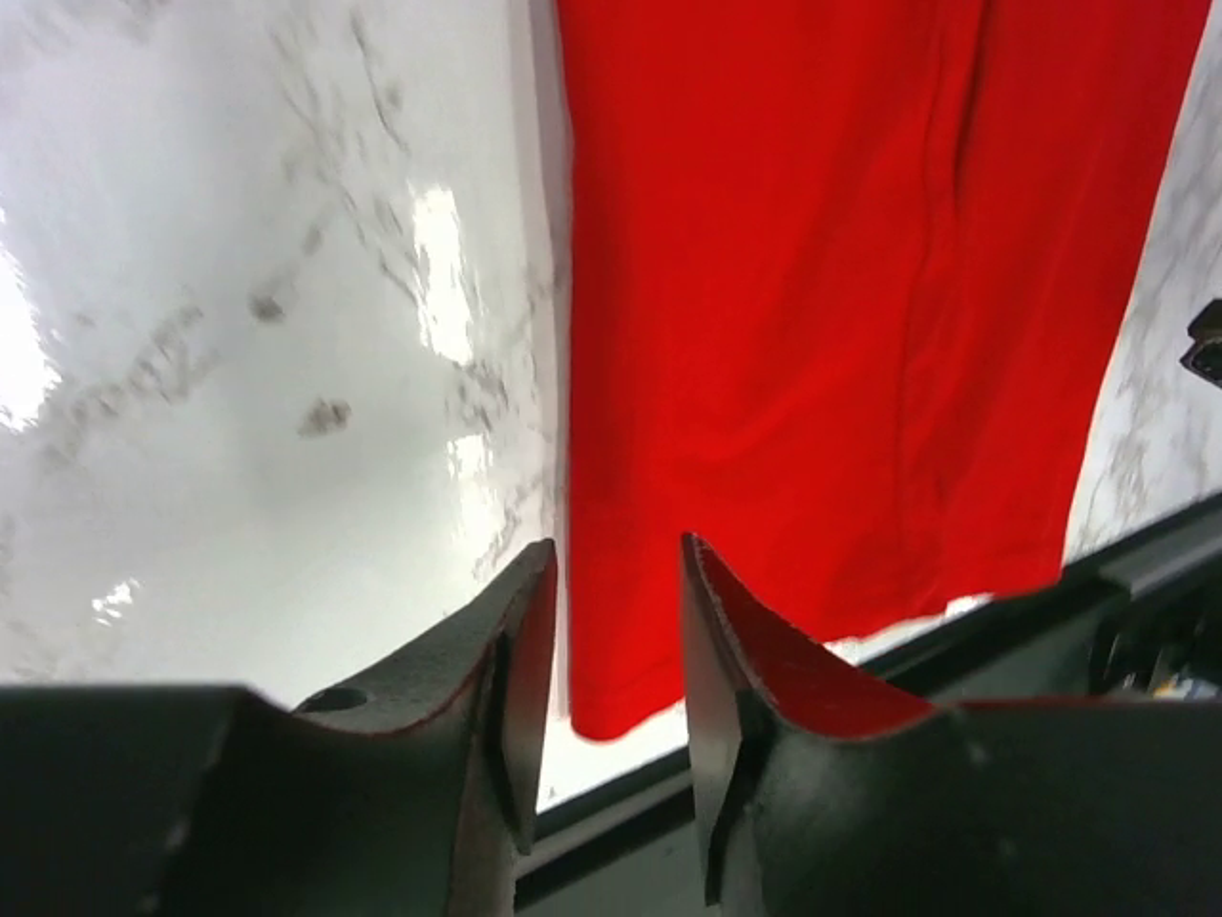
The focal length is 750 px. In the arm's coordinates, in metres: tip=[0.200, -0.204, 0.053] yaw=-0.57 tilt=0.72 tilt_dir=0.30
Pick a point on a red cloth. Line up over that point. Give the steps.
Red cloth: at (863, 214)
Where the gripper would land: (523, 480)
Error right in the image ~ 0.100 m
Error up in the image ~ 0.061 m
Image right, in the arm's axes = (cos(yaw), sin(yaw)) = (cos(-0.57), sin(-0.57)) = (0.842, -0.540)
Image up, in the arm's axes = (-sin(yaw), cos(yaw)) = (0.540, 0.842)
Move = error right * image right + error up * image up = 0.100 * (0.842, -0.540) + 0.061 * (0.540, 0.842) = (0.117, -0.003) m
Target = tip + move = (0.200, -0.204) + (0.117, -0.003) = (0.317, -0.207) m
Distance to move = sqrt(0.117**2 + (-0.003)**2) = 0.117 m
Lined up before the move (within 0.02 m)? 0.117 >= 0.02, so no
